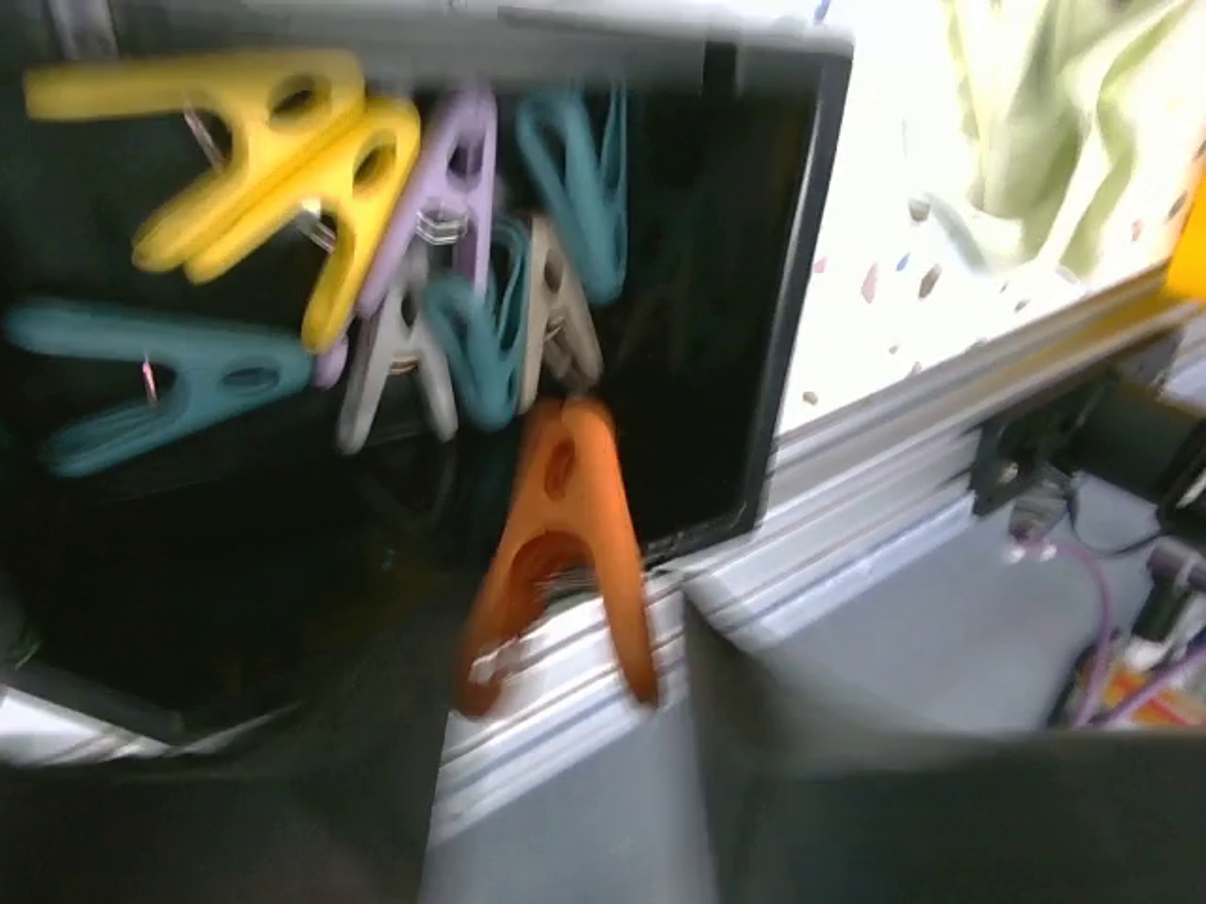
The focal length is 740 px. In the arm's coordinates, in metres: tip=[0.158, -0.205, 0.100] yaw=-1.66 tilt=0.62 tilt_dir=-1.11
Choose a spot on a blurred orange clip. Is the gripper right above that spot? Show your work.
Blurred orange clip: pixel (553, 547)
Going straight down, the gripper lands at: (445, 434)
Offset right in the image ~ -0.007 m, ignoring height (the point only appears right of the landing spot because of the viewpoint)
Offset up in the image ~ 0.014 m, ignoring height (the point only appears below the landing spot because of the viewpoint)
Image right, in the arm's axes = (cos(yaw), sin(yaw)) = (cos(-1.66), sin(-1.66)) = (-0.089, -0.996)
Image up, in the arm's axes = (-sin(yaw), cos(yaw)) = (0.996, -0.089)
Move = offset right * image right + offset up * image up = -0.007 * (-0.089, -0.996) + 0.014 * (0.996, -0.089) = (0.015, 0.006) m
New position = tip + move = (0.158, -0.205) + (0.015, 0.006) = (0.173, -0.199) m
Length of the move = sqrt(0.015**2 + 0.006**2) = 0.016 m
Lined up (within 0.02 m)? 0.016 < 0.02, so yes
